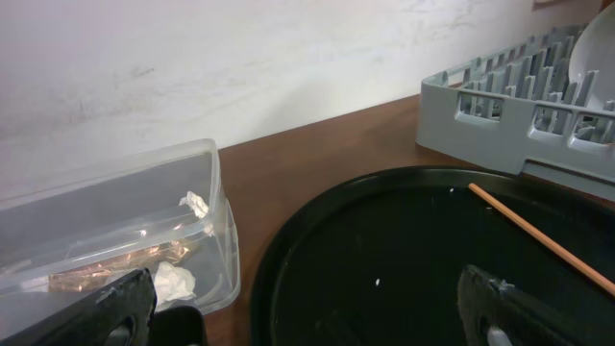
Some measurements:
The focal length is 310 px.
Operator: Please report the left/right offset of the white tissue at (174, 279) from the gripper.
A. 4.9 inches to the right B. 4.9 inches to the left
Robot: B. 4.9 inches to the left
Operator: tcp to the white tissue at (174, 279) along the approach axis, how far
A. 3.6 inches B. 5.7 inches
Robot: B. 5.7 inches
